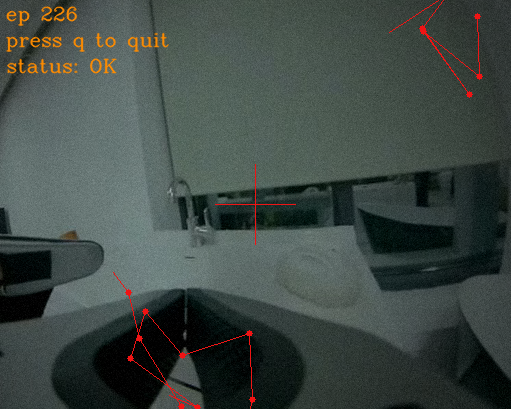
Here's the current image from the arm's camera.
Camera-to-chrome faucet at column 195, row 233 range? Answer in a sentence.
That's 716 mm.

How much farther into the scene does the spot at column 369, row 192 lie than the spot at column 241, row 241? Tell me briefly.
Estimated 1032 mm.

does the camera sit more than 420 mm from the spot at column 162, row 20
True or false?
true

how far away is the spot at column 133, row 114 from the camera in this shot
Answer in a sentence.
The camera is 775 mm from the spot at column 133, row 114.

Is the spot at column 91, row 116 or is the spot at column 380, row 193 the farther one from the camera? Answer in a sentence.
The spot at column 380, row 193 is more distant.

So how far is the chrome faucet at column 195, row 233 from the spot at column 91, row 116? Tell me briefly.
Best guess: 922 mm.

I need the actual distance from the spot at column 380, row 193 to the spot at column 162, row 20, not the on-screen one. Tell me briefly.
approx 2026 mm

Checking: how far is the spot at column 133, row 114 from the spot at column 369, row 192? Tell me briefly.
roughly 1824 mm

